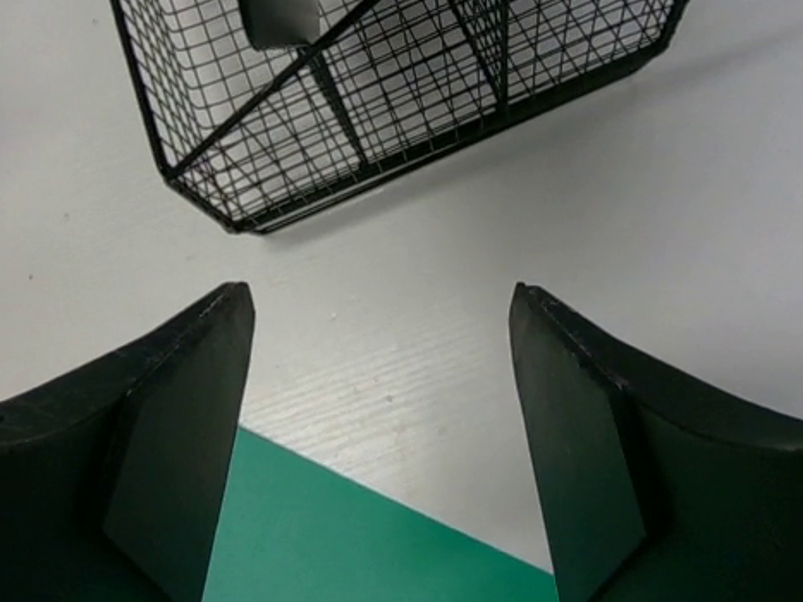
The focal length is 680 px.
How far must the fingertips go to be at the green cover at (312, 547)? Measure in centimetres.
about 21.9 cm
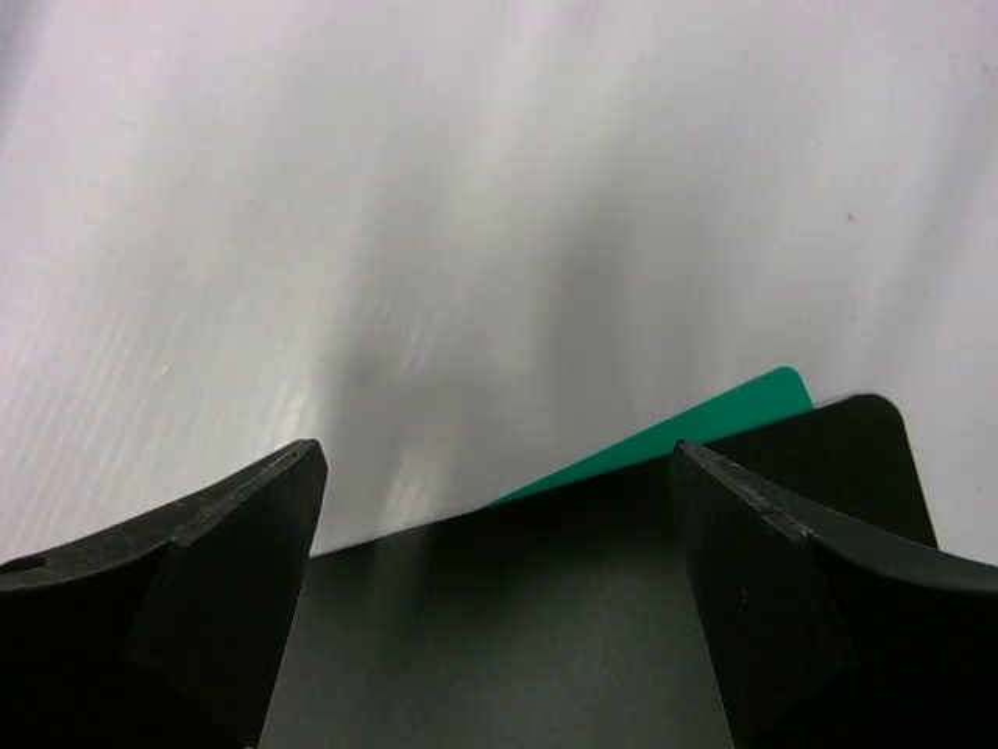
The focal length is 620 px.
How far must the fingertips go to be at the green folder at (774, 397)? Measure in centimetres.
about 8.6 cm
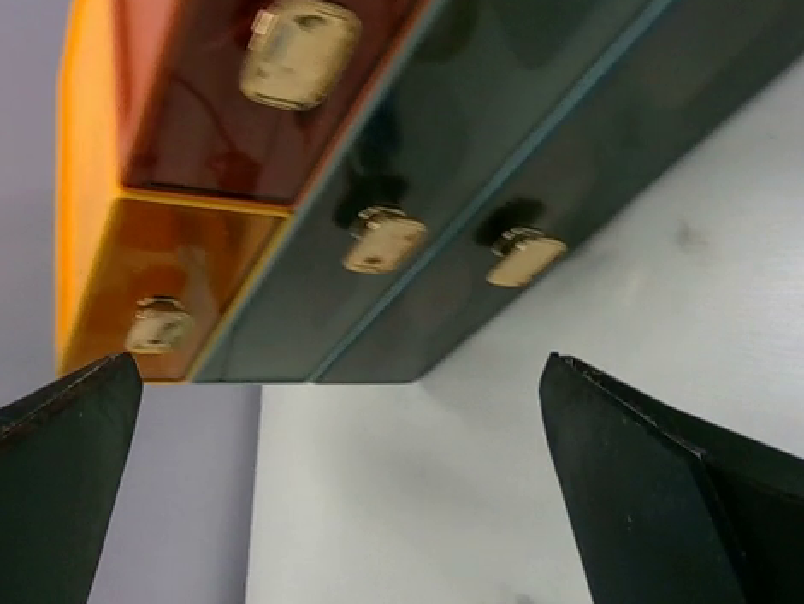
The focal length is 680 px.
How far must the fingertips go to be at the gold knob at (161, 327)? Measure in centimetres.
about 18.8 cm
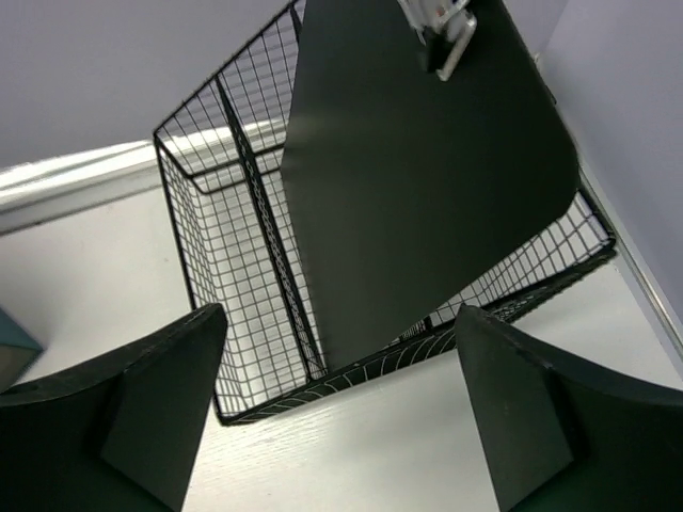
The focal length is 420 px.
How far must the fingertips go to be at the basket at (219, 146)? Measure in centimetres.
about 39.0 cm
